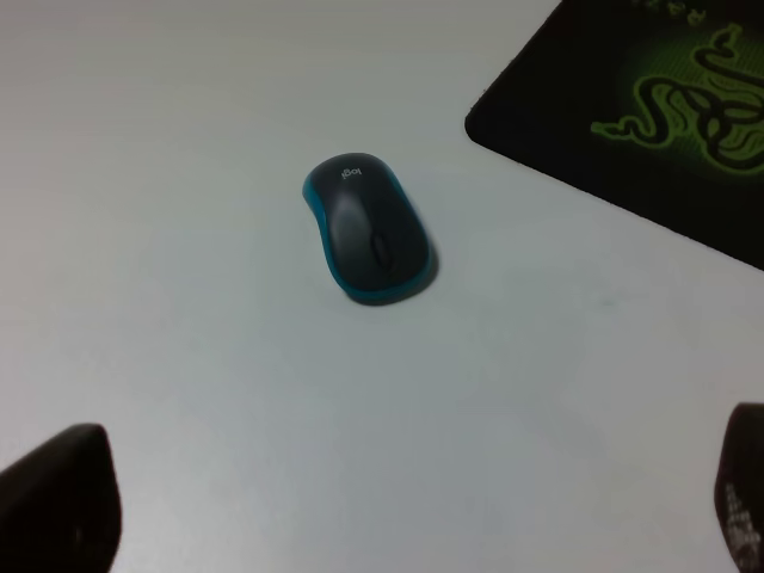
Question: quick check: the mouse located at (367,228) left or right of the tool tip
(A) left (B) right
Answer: (A)

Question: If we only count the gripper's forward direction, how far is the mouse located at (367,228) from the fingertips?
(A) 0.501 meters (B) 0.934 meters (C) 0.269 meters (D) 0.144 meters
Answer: (C)

